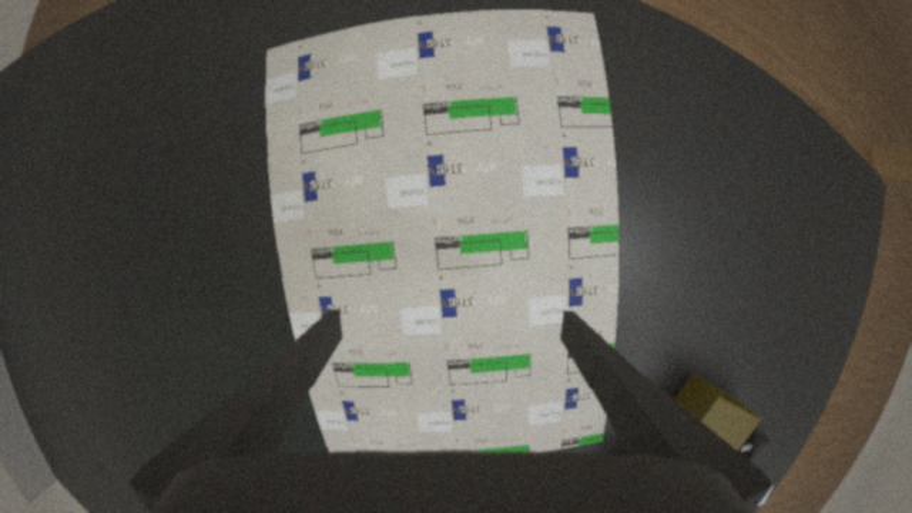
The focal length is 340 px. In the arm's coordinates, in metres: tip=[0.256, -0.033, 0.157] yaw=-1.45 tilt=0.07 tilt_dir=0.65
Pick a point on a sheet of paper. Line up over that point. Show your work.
Sheet of paper: pixel (448, 224)
Going straight down, the gripper lands at: (456, 281)
Offset right in the image ≈ -0.004 m
Offset up in the image ≈ 0.033 m
Image right, in the arm's axes = (cos(yaw), sin(yaw)) = (cos(-1.45), sin(-1.45)) = (0.121, -0.993)
Image up, in the arm's axes = (-sin(yaw), cos(yaw)) = (0.993, 0.121)
Move = offset right × image right + offset up × image up = -0.004 × (0.121, -0.993) + 0.033 × (0.993, 0.121) = (0.032, 0.008) m
New position = tip + move = (0.256, -0.033) + (0.032, 0.008) = (0.288, -0.025) m
Length of the move = √(0.032² + 0.008²) = 0.033 m
Lined up before moving (within 0.02 m)? 0.033 ≥ 0.02, so no
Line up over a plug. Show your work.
Plug: pixel (755, 448)
Going straight down, the gripper lands at: (456, 281)
Offset right in the image ≈ 0.291 m
Offset up in the image ≈ -0.165 m
Image right, in the arm's axes = (cos(yaw), sin(yaw)) = (cos(-1.45), sin(-1.45)) = (0.121, -0.993)
Image up, in the arm's axes = (-sin(yaw), cos(yaw)) = (0.993, 0.121)
Move = offset right × image right + offset up × image up = 0.291 × (0.121, -0.993) + (-0.165) × (0.993, 0.121) = (-0.129, -0.309) m
New position = tip + move = (0.256, -0.033) + (-0.129, -0.309) = (0.127, -0.342) m
Length of the move = √((-0.129)² + (-0.309)²) = 0.335 m
Lined up before moving (within 0.02 m)? 0.335 ≥ 0.02, so no
